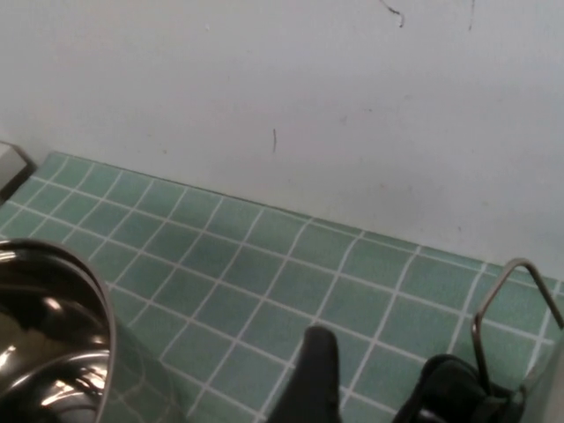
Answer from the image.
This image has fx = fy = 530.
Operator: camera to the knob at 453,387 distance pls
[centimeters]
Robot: 33.7
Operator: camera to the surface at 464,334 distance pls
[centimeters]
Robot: 37.5
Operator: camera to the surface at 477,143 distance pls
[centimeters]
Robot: 32.3
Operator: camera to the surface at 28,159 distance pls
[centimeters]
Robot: 73.0
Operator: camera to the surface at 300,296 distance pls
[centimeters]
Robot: 43.3
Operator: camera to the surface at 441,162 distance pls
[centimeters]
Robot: 35.1
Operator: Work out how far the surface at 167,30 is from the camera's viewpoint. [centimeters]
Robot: 38.2
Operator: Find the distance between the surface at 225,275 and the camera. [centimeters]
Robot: 46.9
